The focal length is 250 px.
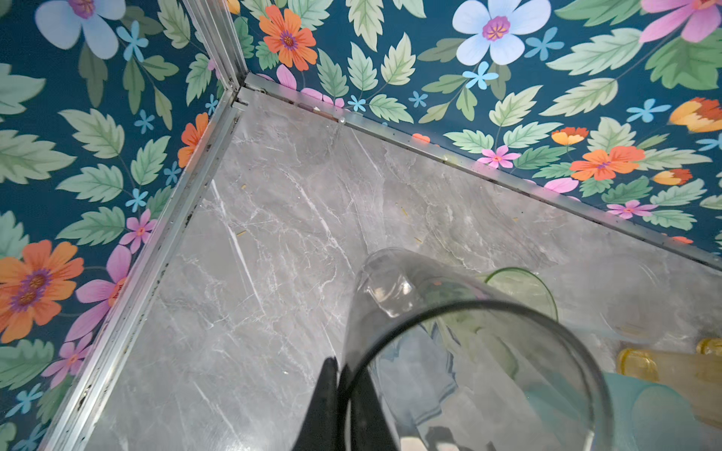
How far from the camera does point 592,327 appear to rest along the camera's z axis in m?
0.395

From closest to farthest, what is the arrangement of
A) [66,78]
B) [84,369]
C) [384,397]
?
[384,397], [66,78], [84,369]

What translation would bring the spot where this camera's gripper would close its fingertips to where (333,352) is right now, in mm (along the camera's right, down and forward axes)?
(-18, 111, 258)

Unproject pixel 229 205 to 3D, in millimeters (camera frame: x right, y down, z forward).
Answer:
(-176, -32, 381)

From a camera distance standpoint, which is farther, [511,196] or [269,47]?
[511,196]

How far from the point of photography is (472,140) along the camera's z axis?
42.1 centimetres

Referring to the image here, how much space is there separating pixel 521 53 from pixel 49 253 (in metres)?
0.563

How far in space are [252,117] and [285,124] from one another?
0.177 feet

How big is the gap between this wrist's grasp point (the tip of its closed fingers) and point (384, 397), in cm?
9.0

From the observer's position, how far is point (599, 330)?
0.395 meters

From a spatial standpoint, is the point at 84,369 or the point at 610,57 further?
the point at 84,369

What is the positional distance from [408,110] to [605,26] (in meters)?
0.223

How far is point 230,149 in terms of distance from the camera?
1.308ft

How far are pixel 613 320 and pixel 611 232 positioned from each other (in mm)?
137

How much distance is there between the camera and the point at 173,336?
0.337 meters

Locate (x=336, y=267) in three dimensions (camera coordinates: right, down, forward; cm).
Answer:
(-1.5, 5.4, 37.7)

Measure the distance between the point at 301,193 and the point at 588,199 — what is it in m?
0.502

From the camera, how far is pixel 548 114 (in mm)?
338

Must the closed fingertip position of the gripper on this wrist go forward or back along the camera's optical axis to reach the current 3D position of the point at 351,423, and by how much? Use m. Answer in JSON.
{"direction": "back", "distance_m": 0.023}

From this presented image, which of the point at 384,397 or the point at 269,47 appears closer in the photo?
the point at 384,397

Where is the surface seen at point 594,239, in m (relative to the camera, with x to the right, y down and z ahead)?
(0.420, 0.018, 0.427)

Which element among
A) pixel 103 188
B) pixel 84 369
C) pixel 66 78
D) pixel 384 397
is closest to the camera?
pixel 384 397

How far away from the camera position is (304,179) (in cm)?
40.1

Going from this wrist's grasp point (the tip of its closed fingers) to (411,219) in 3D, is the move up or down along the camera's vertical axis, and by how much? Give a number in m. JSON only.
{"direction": "up", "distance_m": 0.064}

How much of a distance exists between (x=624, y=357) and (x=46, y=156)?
2.548 feet

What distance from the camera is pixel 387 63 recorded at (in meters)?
0.349

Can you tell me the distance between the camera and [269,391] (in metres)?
0.335
